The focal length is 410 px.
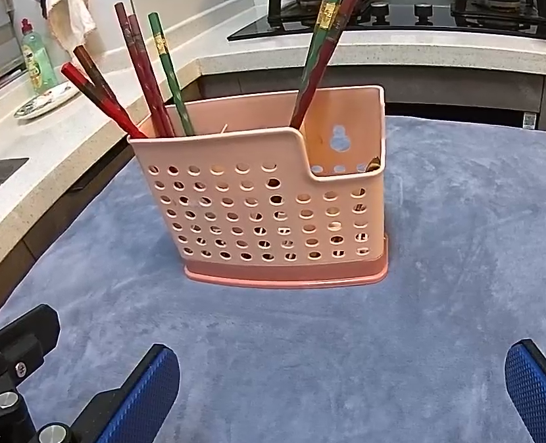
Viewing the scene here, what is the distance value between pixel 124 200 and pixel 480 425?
46.7 cm

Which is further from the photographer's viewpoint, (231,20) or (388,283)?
(231,20)

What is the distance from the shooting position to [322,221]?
0.29 m

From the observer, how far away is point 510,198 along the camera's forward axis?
1.201 feet

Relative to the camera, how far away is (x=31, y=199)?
0.48m

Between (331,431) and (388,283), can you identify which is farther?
(388,283)

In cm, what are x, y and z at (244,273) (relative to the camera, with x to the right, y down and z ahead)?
(-2.5, 4.4, 34.9)

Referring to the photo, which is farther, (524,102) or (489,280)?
(524,102)

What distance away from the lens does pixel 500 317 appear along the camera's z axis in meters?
0.27

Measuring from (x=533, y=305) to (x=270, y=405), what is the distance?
8.44 inches

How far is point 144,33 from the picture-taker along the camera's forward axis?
2.725ft

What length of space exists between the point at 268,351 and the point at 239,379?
0.03 meters

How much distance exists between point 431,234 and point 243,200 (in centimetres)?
17.7

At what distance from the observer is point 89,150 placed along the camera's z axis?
573 mm

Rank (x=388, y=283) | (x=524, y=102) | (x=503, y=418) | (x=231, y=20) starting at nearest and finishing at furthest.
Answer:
(x=503, y=418), (x=388, y=283), (x=524, y=102), (x=231, y=20)

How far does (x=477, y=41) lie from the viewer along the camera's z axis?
603 millimetres

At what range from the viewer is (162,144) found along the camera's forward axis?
0.910 feet

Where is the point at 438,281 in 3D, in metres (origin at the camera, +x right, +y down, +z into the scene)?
(0.133, 0.049, 0.310)

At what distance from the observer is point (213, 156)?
10.75 inches

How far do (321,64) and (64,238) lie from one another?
0.39 meters

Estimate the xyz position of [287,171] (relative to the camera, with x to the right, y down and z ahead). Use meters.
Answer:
(0.009, -0.033, 0.269)

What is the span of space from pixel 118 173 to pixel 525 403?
0.59 metres

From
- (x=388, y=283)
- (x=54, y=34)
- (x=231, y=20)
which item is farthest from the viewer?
(x=231, y=20)
